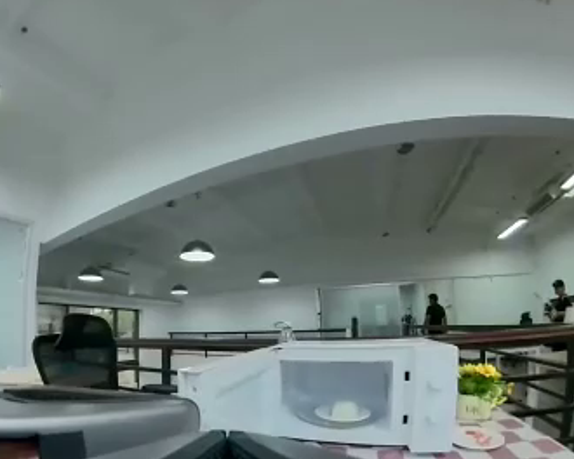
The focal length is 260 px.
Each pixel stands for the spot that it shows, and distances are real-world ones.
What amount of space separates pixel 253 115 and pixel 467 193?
3.693 meters

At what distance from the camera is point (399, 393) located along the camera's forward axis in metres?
0.522

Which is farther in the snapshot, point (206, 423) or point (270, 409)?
point (270, 409)

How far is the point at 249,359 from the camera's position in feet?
1.541

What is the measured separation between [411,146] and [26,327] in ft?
15.349

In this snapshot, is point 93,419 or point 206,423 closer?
point 93,419

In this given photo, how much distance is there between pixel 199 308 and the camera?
17.555 feet

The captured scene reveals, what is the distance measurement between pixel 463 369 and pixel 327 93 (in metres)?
1.699

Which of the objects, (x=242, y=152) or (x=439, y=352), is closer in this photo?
(x=439, y=352)

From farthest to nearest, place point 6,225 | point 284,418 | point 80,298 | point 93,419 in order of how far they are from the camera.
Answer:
1. point 80,298
2. point 6,225
3. point 284,418
4. point 93,419

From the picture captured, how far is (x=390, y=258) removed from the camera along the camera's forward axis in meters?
5.247

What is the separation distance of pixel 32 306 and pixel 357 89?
12.263 feet

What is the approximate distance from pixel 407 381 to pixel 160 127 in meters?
2.516

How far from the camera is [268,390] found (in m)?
0.552

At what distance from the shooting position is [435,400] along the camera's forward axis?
0.472 m

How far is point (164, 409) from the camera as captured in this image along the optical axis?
81 millimetres

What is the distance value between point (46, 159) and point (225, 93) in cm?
271.9

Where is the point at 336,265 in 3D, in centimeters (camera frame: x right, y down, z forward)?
(101.7, 69.9, 540.5)

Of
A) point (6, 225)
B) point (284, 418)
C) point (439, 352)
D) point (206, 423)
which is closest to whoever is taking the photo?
point (206, 423)

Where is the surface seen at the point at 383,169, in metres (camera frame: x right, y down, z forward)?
(1.318, -0.844, 3.727)

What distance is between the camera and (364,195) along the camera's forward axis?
4.299 m

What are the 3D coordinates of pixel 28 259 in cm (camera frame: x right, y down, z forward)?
(-296.4, 15.5, 218.0)

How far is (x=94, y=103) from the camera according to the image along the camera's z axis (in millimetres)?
2510
